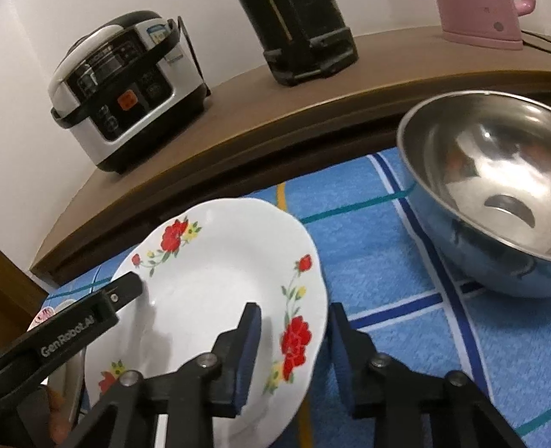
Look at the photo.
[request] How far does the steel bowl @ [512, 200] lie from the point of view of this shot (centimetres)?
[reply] Around 10.0 centimetres
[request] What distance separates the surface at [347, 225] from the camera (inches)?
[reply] Around 6.2 inches
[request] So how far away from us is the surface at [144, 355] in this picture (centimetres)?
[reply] Around 14.6 centimetres
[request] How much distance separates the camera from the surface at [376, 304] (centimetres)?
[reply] Around 11.6 centimetres
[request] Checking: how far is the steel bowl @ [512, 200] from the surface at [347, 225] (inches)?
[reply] Around 4.1 inches
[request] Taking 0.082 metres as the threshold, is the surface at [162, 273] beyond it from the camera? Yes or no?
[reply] Yes
